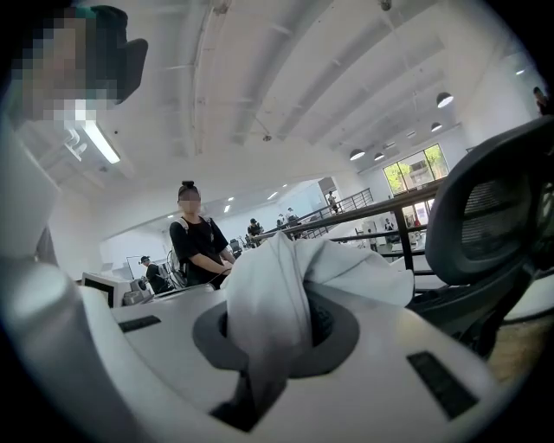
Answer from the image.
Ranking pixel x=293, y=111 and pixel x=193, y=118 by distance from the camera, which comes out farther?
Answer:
Pixel x=293, y=111
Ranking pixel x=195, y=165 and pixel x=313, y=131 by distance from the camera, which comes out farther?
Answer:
Pixel x=313, y=131
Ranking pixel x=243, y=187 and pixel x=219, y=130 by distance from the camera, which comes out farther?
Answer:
Pixel x=243, y=187
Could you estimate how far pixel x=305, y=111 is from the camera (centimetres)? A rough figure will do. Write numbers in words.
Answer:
Three hundred nine centimetres
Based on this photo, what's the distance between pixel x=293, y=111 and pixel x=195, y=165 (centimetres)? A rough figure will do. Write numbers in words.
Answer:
Three hundred seventeen centimetres
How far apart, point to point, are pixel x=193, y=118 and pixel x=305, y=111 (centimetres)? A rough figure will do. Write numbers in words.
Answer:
Two hundred ninety-two centimetres
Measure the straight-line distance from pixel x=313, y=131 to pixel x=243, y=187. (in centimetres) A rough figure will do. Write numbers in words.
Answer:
Three hundred fourteen centimetres
